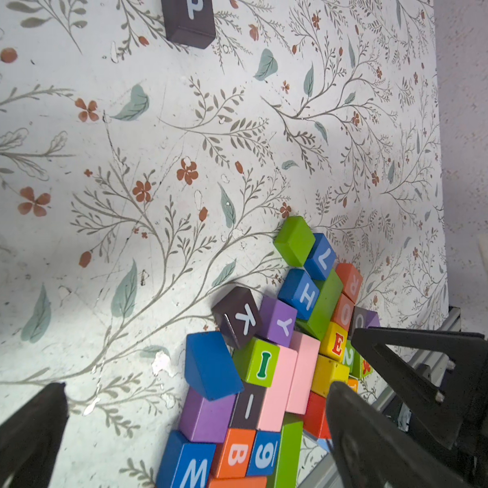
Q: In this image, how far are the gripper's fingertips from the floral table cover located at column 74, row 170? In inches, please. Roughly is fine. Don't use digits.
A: five inches
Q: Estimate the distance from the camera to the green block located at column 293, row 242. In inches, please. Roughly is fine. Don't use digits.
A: nine inches
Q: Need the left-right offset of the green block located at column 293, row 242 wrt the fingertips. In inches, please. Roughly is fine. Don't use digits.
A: three inches right
